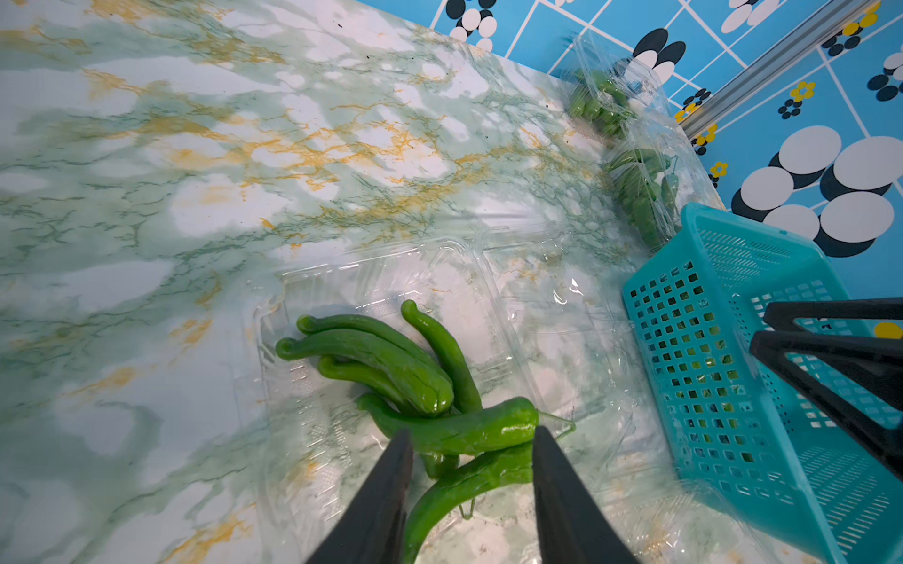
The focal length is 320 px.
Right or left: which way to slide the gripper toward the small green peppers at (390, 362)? left
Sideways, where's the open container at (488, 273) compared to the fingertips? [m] right 0.020 metres
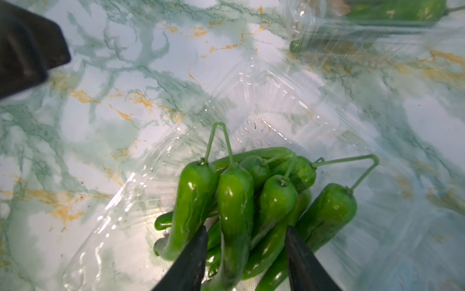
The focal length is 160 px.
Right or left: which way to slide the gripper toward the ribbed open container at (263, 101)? right
